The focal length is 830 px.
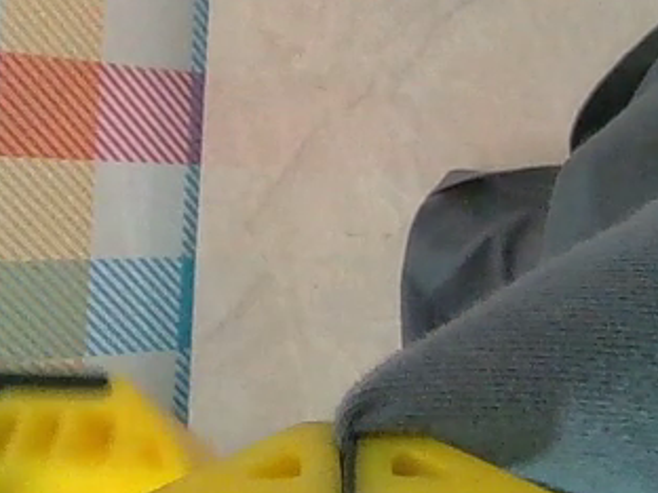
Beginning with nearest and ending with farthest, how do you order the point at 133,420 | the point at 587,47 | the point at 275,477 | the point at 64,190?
the point at 275,477
the point at 133,420
the point at 587,47
the point at 64,190

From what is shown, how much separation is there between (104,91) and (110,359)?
0.24 meters

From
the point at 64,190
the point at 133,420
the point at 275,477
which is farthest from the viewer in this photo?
the point at 64,190

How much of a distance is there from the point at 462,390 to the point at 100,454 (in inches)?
3.88

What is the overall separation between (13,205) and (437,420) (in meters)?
0.66

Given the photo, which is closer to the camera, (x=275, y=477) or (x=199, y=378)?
(x=275, y=477)

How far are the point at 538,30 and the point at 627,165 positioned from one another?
0.442ft

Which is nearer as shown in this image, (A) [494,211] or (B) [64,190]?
(A) [494,211]

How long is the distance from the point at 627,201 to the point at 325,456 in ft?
0.71

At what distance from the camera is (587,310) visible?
0.330 feet

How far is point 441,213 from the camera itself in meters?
0.40

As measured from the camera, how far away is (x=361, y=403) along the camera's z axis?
94 millimetres

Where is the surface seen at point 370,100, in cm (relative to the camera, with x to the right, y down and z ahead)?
(2.5, -9.1, 50.4)

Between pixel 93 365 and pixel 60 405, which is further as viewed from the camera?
pixel 93 365

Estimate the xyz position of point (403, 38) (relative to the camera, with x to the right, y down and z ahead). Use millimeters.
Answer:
(44, -121, 474)

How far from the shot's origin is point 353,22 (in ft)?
1.70

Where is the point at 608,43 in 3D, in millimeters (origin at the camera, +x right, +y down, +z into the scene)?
(123, -89, 355)

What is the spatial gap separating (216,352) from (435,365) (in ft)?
1.99

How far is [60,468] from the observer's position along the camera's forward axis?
16.8 cm

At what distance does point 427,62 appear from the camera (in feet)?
1.50

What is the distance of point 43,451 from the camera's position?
17.2 cm

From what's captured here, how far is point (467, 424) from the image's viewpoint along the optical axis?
0.306 ft

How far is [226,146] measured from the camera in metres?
0.67
